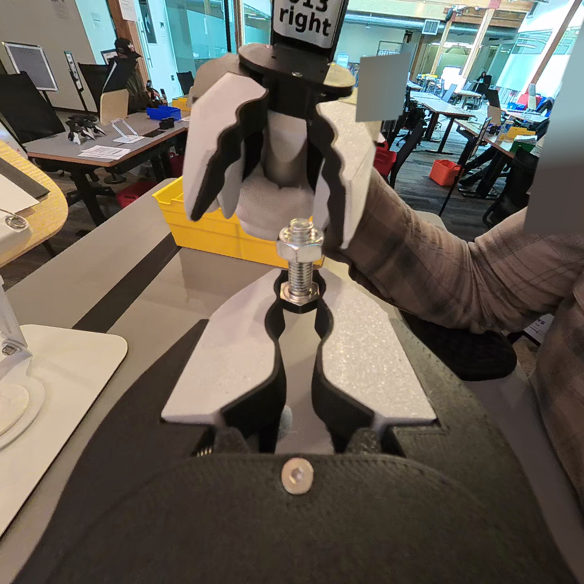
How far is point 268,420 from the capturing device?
0.244ft

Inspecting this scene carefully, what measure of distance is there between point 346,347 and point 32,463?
0.332 m

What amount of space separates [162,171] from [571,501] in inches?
144.35

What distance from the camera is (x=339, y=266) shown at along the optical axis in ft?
1.631

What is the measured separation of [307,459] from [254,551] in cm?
1.6

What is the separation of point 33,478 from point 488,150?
192.99 inches

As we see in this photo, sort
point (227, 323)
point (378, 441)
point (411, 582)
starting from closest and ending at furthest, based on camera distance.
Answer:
1. point (411, 582)
2. point (378, 441)
3. point (227, 323)

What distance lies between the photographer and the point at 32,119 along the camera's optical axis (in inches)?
90.24

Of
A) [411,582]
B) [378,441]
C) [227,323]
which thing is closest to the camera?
[411,582]

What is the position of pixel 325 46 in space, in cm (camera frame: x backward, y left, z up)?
(-17.3, -2.3, 16.1)

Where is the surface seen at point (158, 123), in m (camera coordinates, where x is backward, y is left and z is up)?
(-2.748, 1.361, 1.728)

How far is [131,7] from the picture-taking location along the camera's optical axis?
3.218m

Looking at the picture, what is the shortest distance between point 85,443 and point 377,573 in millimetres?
329

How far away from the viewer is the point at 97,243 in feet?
1.653

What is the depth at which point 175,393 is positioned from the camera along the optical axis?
0.069 m

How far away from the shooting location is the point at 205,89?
0.131 metres

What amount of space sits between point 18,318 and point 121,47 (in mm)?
3934

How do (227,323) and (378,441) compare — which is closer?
(378,441)

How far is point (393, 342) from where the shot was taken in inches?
3.24

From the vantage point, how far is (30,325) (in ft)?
1.163

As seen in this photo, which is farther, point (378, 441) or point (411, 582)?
point (378, 441)

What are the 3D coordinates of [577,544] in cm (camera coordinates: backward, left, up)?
(-22.1, -25.3, -22.4)

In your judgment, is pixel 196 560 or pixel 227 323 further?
pixel 227 323
